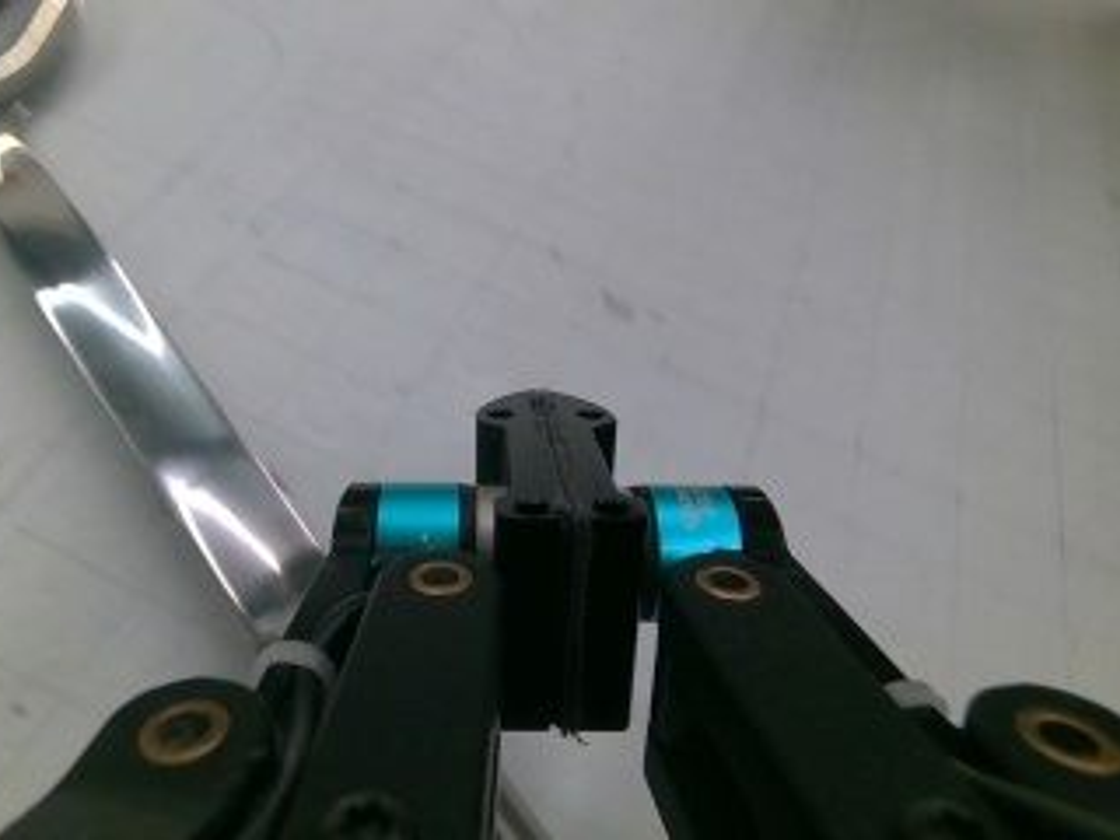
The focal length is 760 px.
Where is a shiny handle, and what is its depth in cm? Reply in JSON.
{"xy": [232, 505], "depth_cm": 12.9}
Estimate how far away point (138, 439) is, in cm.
14.1
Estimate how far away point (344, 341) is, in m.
0.166
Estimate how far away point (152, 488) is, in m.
0.139
